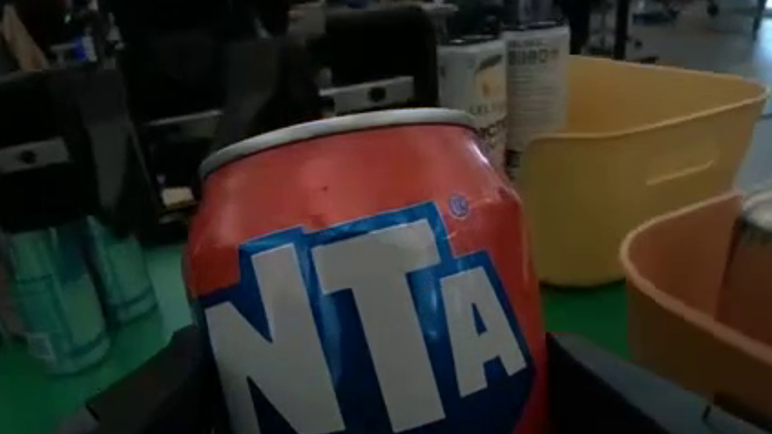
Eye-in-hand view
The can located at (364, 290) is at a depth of 8.1 centimeters.
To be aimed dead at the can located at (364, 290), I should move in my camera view up.
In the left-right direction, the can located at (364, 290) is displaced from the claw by 0.3 centimeters left.
